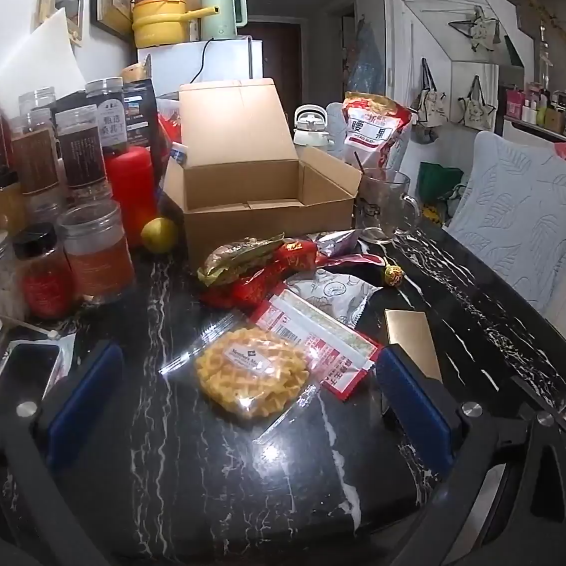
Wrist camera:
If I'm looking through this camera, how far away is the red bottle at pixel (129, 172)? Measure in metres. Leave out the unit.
0.422
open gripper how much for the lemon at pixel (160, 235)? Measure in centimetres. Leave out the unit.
5.5
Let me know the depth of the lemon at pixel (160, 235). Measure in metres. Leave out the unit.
0.433
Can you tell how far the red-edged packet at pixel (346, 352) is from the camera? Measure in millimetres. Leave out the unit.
255
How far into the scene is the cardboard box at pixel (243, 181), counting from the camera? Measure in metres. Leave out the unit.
0.601
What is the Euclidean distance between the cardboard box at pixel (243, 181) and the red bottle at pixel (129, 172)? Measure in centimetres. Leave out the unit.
24.7
